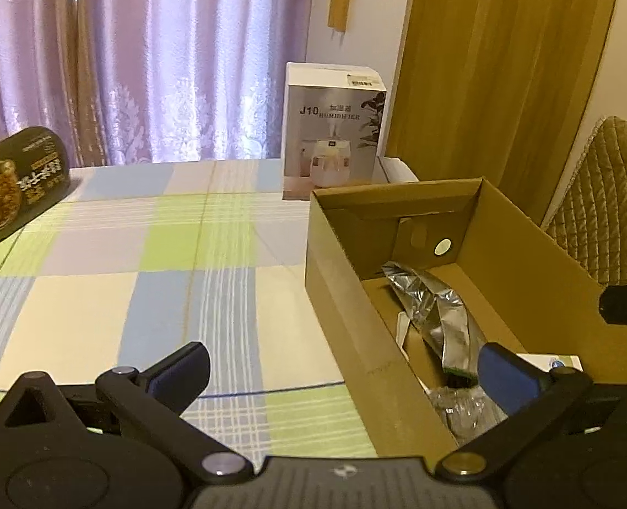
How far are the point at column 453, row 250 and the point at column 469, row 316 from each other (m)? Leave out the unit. 0.161
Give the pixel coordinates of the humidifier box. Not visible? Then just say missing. column 334, row 137
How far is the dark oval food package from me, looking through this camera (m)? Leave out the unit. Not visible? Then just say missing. 0.475
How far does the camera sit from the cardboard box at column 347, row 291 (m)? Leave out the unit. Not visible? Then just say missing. 0.322
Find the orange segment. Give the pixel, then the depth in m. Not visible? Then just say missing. missing
